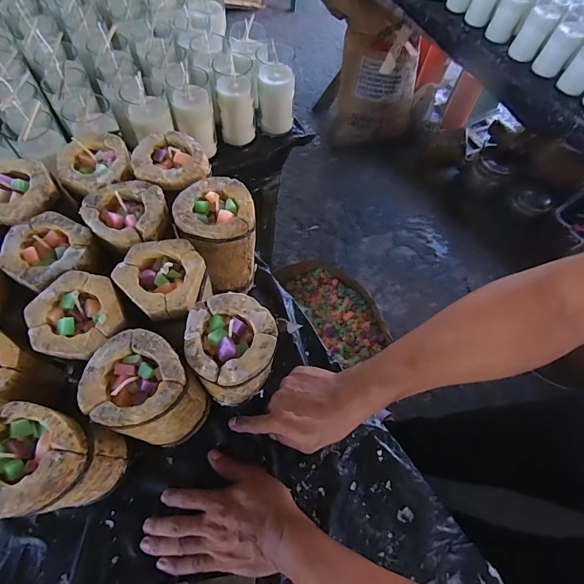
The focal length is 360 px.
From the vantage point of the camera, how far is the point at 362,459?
0.449 metres

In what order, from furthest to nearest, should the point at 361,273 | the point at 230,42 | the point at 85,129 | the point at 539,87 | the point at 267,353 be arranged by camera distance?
the point at 361,273, the point at 539,87, the point at 230,42, the point at 85,129, the point at 267,353

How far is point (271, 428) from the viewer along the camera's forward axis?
1.351ft

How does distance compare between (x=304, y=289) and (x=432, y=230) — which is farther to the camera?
(x=432, y=230)

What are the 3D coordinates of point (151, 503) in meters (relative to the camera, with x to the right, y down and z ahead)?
(-0.162, 0.245, 0.411)

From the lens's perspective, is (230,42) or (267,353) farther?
(230,42)

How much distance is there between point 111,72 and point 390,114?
1229 millimetres

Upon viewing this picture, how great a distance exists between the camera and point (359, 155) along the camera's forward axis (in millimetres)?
1583

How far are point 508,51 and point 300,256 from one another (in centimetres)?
86.8

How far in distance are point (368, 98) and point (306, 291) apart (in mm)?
880

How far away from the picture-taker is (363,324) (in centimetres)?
108.4

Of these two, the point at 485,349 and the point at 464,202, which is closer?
the point at 485,349

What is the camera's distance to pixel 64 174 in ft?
1.435

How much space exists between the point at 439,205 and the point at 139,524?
1505mm

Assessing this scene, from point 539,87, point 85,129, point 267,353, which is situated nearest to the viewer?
point 267,353

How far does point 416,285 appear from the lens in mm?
1392

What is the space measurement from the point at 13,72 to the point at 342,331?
902 mm

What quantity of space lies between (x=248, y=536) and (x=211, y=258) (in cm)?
30.9

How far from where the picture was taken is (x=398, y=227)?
1511 millimetres

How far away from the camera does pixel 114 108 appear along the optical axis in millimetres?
588

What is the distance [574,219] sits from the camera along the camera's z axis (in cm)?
146.5

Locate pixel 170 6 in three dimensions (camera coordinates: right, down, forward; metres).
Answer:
(-0.225, -0.530, 0.680)

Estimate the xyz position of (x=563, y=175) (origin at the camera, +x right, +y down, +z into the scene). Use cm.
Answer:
(104.1, -44.3, 142.4)
